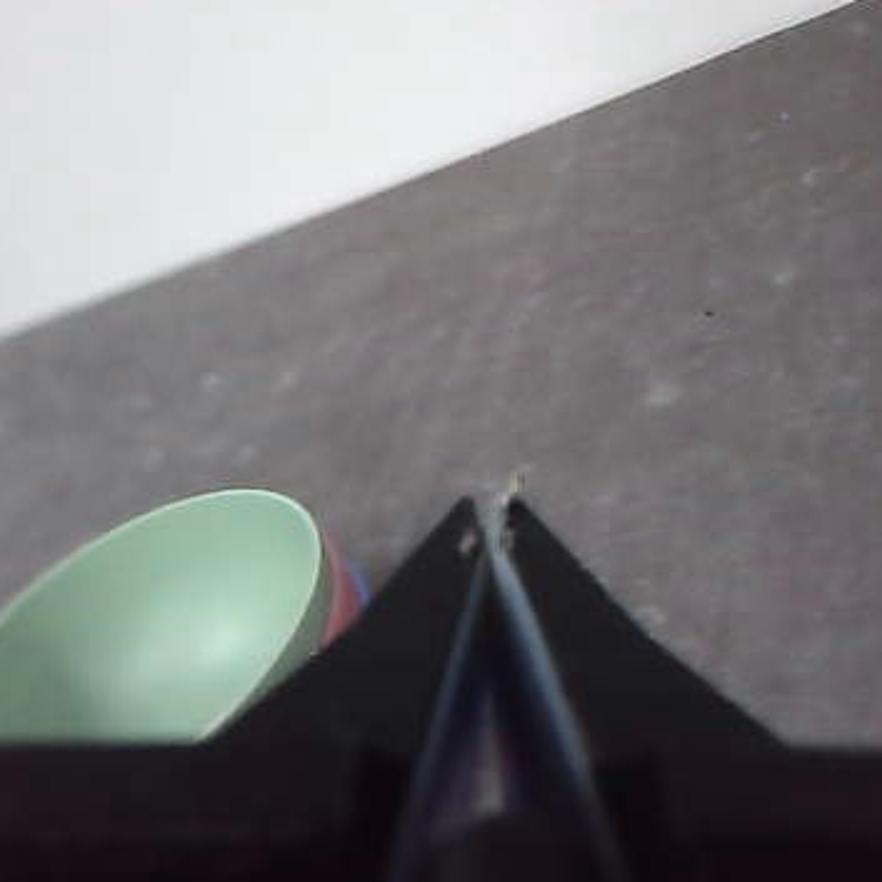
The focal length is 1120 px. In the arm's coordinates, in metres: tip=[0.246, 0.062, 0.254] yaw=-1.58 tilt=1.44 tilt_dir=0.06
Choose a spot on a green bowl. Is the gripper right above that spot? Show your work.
Green bowl: pixel (146, 638)
Spot straight below the gripper: below the picture
Error right in the picture ~ -0.237 m
Error up in the picture ~ 0.232 m
Picture right, in the arm's axes = (cos(yaw), sin(yaw)) = (cos(-1.58), sin(-1.58)) = (-0.009, -1.000)
Picture up, in the arm's axes = (-sin(yaw), cos(yaw)) = (1.000, -0.009)
Move = error right * picture right + error up * picture up = -0.237 * (-0.009, -1.000) + 0.232 * (1.000, -0.009) = (0.234, 0.235) m
Target = tip + move = (0.246, 0.062) + (0.234, 0.235) = (0.480, 0.297) m
Length of the move = sqrt(0.234**2 + 0.235**2) = 0.332 m
Lined up (within 0.02 m)? 0.332 >= 0.02, so no
